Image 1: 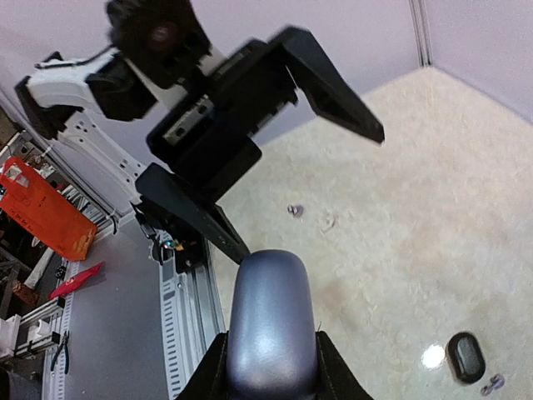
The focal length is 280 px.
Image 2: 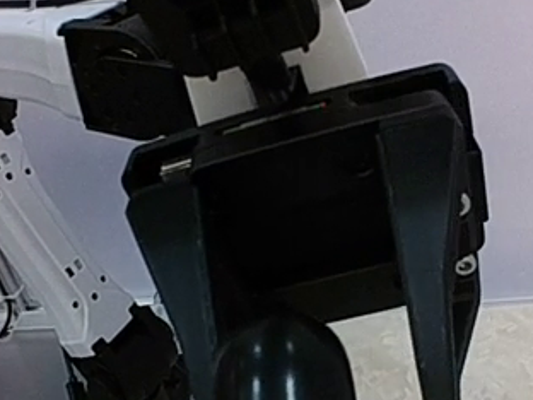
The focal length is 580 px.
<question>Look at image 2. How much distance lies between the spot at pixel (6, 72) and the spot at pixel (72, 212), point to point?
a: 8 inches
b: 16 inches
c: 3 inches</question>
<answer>b</answer>
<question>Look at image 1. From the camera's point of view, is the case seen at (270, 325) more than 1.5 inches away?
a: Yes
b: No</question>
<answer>a</answer>
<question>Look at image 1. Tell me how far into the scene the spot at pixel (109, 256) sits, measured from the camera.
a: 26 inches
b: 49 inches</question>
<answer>a</answer>
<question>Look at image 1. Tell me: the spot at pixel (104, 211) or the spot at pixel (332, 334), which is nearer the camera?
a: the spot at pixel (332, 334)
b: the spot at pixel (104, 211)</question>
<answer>a</answer>
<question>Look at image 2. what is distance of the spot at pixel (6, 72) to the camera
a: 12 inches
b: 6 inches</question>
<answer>a</answer>
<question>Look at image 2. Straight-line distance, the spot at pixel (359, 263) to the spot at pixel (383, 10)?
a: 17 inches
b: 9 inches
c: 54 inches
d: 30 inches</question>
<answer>a</answer>
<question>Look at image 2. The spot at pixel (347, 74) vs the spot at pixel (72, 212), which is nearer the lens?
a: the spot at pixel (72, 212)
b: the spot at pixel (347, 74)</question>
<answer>b</answer>
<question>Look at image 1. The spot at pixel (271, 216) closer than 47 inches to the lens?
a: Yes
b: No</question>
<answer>a</answer>
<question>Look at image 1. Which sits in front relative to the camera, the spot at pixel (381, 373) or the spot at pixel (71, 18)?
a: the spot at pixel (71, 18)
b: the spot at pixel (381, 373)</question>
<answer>b</answer>
